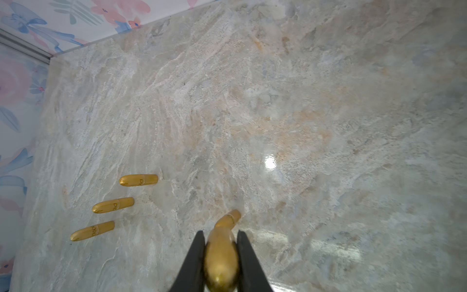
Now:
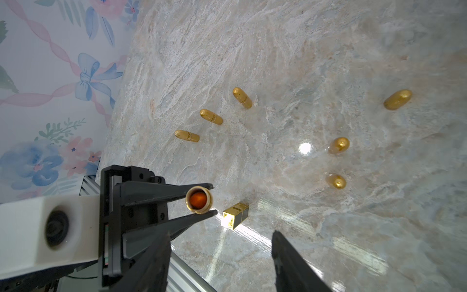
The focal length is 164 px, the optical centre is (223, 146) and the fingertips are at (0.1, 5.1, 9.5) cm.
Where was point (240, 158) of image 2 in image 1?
[156, 241]
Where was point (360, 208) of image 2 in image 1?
[270, 279]
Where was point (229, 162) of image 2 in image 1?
[146, 249]
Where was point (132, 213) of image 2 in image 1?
out of view
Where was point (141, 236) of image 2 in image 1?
out of view
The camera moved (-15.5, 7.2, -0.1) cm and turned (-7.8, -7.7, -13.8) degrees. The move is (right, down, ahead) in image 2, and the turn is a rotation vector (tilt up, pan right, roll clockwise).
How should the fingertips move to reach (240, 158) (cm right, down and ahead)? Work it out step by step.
Match in image 1: (156, 241)
Lens distortion: small
Without the rotation = (156, 241) rotated by (7.8, 7.7, 13.8) degrees = (168, 196)
Shift in x = 168 - 240 = -72 px
Pixels from centre = 168 - 223 = -55 px
Depth = (focal length × move right - pixels from centre × move ahead) / shift = (164 × (-15.5) - (-55) × (-0.1)) / (-72) = (-2542 - 5.5) / (-72) = -2547.5 / (-72) = 35.4 cm
Right of the camera ≈ 3.8 cm
Down from the camera ≈ 2.4 cm
Offset = (right, down, depth) - fingertips = (3.8, 2.4, 35.4) - (0.1, 5.1, 9.5) = (3.7, -2.7, 25.9) cm
Between the fingers? no
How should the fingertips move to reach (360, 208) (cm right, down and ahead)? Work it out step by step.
Match in image 1: (270, 279)
Lens distortion: small
Without the rotation = (270, 279) rotated by (7.8, 7.7, 13.8) degrees = (260, 258)
Shift in x = 260 - 360 = -100 px
Pixels from centre = 260 - 223 = 37 px
Depth = (focal length × move right - pixels from centre × move ahead) / shift = (164 × (-15.5) - 37 × (-0.1)) / (-100) = (-2542 - (-3.7)) / (-100) = -2538.3 / (-100) = 25.4 cm
Right of the camera ≈ 21.4 cm
Down from the camera ≈ 9.0 cm
Offset = (right, down, depth) - fingertips = (21.4, 9.0, 25.4) - (0.1, 5.1, 9.5) = (21.3, 3.9, 15.9) cm
Between the fingers? no
